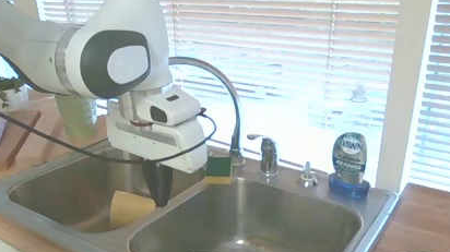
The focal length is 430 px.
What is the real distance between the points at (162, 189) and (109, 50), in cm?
27.0
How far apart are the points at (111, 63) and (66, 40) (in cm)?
6.5
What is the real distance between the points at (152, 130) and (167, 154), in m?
0.045
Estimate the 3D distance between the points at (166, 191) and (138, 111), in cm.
16.0
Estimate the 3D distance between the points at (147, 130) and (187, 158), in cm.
9.0
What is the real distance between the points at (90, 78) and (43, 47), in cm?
8.7
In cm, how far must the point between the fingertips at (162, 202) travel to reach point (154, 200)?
1.5
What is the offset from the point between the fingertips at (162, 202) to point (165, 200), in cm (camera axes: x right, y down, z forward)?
0.8, -0.5, -1.9
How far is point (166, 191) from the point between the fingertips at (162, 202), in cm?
3.6
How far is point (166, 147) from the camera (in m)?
0.656
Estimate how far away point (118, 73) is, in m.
0.535
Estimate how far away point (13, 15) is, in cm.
53.4
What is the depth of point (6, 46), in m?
0.538
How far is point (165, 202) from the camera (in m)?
0.740
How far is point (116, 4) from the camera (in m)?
0.557
